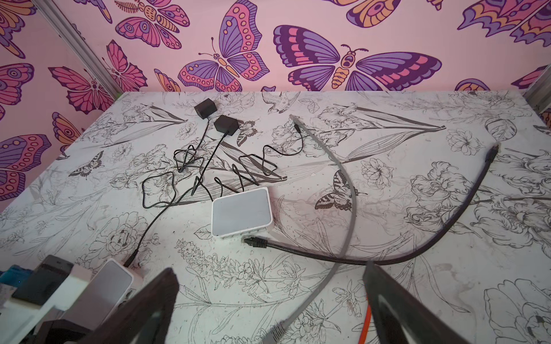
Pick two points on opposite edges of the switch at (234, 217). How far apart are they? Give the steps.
Real size ≈ 10.3 cm
Edges: (211, 223), (271, 208)
Size in pixels = √((271 − 211)² + (223 − 208)²) = 62 px
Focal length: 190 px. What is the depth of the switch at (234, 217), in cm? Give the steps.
Depth = focal length × real size ÷ size in pixels = 190 × 10.3 ÷ 62 = 31.6 cm
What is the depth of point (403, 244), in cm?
28.3
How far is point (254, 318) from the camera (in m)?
0.260
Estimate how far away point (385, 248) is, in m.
0.284
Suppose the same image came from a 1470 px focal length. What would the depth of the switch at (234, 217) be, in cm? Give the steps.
Depth = focal length × real size ÷ size in pixels = 1470 × 10.3 ÷ 62 = 244.2 cm
